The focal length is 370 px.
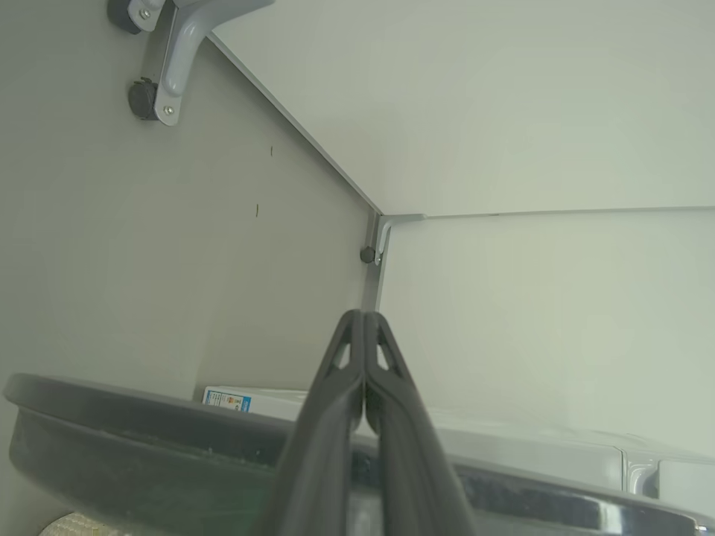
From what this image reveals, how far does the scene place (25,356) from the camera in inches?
16.49

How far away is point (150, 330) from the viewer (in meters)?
0.552

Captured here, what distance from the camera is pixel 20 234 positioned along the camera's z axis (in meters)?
0.423

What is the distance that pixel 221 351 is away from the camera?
653 millimetres

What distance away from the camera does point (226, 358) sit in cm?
65.7

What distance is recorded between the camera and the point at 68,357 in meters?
0.460

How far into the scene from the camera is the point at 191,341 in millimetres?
615

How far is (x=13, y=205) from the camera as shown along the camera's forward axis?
1.372 feet
